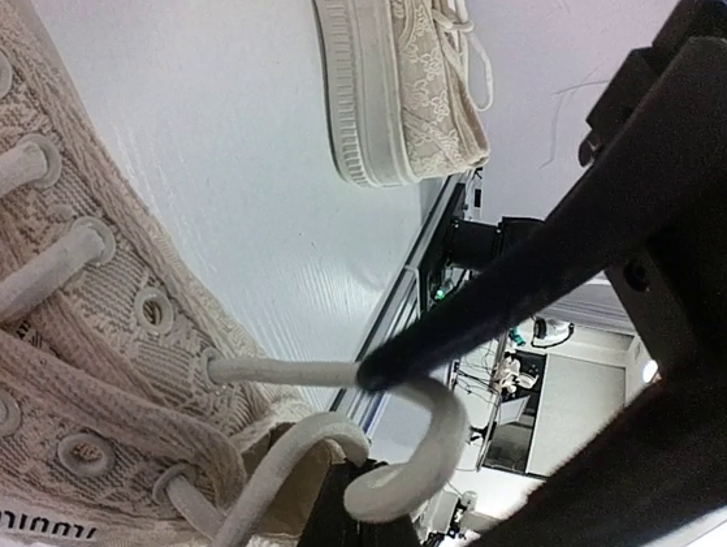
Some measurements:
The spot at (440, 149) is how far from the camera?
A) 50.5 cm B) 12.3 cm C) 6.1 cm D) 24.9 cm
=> D) 24.9 cm
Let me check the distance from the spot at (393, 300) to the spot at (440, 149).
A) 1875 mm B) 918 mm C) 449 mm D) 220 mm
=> D) 220 mm
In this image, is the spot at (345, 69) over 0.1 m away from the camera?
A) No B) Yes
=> B) Yes
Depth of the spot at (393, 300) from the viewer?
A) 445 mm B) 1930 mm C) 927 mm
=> A) 445 mm
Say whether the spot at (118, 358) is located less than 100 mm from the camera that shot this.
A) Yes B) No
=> A) Yes
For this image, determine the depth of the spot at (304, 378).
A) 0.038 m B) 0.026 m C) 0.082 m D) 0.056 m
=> C) 0.082 m
